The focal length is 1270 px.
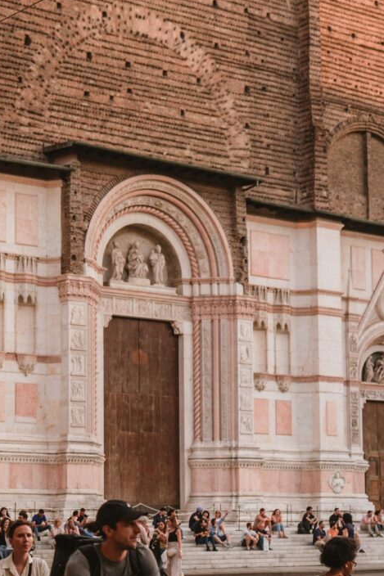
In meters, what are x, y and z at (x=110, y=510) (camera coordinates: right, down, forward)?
(-0.33, 0.91, 5.14)

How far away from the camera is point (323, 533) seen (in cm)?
2802

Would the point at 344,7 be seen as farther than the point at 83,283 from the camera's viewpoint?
Yes

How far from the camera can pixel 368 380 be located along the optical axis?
3249 cm

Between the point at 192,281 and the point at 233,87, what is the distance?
4.80 m

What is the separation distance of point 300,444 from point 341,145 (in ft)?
26.0

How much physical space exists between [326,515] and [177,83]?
34.6ft

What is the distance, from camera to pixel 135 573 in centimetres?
526

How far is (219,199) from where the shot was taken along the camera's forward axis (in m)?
29.6

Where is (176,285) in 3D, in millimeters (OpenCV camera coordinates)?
(-364, -38, 29563)

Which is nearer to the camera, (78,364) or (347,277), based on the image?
(78,364)

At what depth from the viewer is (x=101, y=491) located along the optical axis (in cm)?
2672

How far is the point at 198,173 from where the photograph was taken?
1142 inches

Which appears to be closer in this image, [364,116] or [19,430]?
[19,430]

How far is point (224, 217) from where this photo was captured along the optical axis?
29.7 meters

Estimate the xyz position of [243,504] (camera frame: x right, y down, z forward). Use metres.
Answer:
(1.15, 4.81, 28.07)

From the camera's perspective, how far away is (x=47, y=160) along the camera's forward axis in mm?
27047

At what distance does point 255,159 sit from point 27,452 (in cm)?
957

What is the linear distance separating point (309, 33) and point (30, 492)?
1356 centimetres

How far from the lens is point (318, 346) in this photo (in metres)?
30.6

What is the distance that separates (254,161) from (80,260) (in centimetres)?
601
